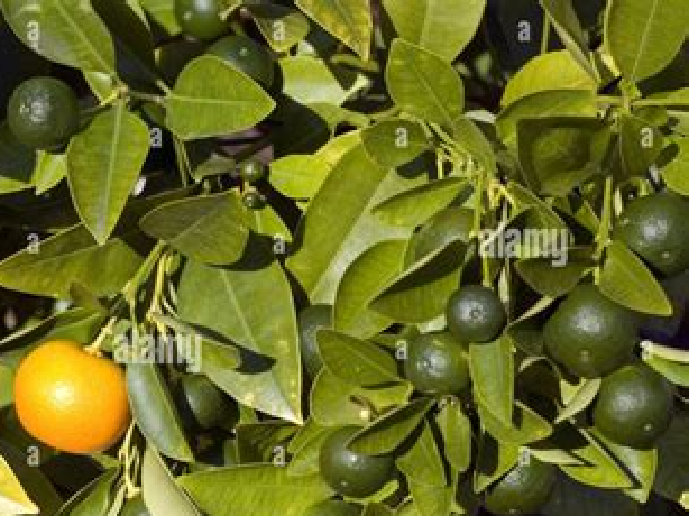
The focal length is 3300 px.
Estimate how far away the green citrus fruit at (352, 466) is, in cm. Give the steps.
Edge pixels: (324, 440), (381, 489)
Real size ≈ 2.6 cm
Size in the image = √((381 − 324)² + (489 − 440)²) = 75 px
Depth = focal length × real size ÷ size in the image = 3300 × 2.6 ÷ 75 = 114.4 cm
